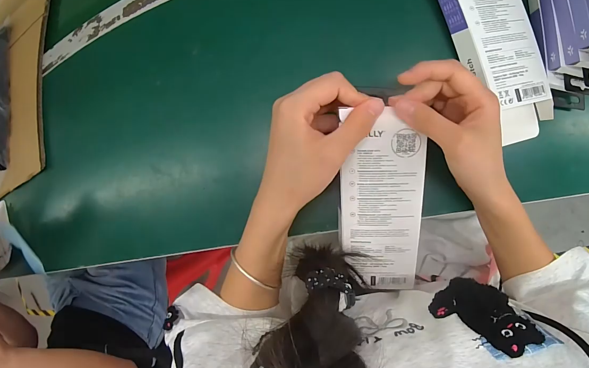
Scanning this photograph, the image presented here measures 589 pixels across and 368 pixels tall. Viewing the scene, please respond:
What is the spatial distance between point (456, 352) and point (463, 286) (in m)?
0.074

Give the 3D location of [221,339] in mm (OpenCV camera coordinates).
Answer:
(-70, 135, 264)

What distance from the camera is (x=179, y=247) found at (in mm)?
363

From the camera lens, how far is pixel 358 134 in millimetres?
236

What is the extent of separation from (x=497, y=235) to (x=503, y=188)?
0.062 m

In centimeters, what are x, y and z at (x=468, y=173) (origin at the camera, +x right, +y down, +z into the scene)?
(12.8, -1.0, 21.8)

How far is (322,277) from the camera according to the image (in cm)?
24.0

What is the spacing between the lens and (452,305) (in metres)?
0.203

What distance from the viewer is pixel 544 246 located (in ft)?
0.846

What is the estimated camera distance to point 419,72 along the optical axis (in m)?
0.217

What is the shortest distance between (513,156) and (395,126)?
15.0cm

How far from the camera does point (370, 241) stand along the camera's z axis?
290 mm

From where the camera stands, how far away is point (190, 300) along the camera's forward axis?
13.09 inches

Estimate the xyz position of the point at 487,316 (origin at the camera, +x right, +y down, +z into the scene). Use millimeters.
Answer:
(130, 90, 182)

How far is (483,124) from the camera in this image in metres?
0.210
